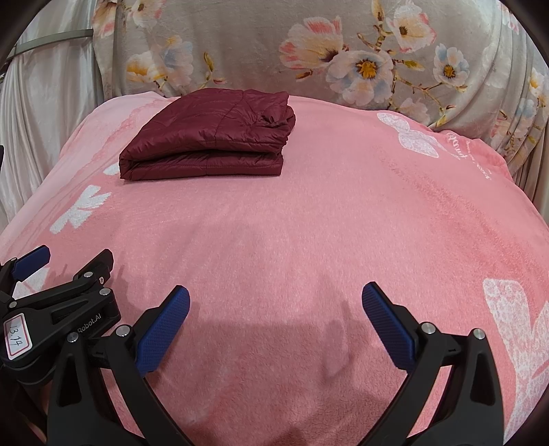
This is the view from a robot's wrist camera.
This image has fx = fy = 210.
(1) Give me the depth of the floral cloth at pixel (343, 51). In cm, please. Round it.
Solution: 42 cm.
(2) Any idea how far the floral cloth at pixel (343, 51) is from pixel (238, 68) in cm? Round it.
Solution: 31 cm.
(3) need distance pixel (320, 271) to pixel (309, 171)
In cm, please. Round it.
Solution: 16 cm.
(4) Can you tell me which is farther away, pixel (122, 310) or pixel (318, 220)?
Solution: Pixel (318, 220).
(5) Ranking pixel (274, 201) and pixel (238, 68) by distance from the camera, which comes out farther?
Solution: Pixel (238, 68).
